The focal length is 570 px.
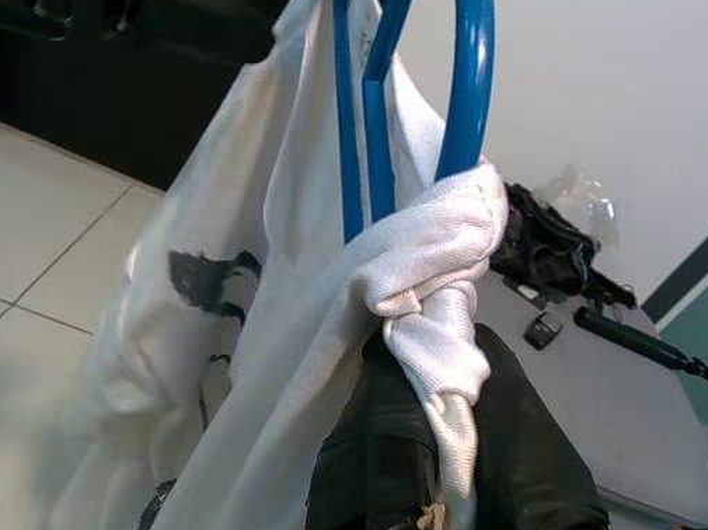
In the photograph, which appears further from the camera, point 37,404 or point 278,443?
point 37,404

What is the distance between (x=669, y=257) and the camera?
1172 mm

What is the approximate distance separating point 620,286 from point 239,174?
1029 millimetres

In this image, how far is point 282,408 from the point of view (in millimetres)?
99

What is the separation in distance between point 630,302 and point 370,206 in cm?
117.5

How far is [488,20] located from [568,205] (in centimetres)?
105.2

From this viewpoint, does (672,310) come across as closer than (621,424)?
No

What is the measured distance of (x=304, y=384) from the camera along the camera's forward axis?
0.312 ft

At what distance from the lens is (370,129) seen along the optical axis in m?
0.129

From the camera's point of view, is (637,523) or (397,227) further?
(637,523)

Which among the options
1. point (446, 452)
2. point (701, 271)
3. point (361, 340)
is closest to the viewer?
point (446, 452)

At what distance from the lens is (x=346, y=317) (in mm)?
85

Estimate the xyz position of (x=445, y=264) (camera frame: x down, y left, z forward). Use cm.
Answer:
(0.0, -1.3, 7.9)

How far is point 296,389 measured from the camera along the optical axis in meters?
0.096

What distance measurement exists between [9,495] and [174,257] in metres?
0.694

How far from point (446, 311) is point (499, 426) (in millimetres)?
17

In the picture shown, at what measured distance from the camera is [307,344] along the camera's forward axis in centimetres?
9.6

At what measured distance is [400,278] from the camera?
7.7 centimetres

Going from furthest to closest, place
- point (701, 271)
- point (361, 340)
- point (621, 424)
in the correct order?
point (701, 271) → point (621, 424) → point (361, 340)

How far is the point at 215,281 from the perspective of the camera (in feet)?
1.208

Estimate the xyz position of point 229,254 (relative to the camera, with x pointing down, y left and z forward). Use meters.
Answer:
(-0.007, 0.077, 0.357)

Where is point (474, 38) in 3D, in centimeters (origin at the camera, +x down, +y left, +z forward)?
(-3.6, -1.9, 9.0)

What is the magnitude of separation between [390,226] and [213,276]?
0.979ft
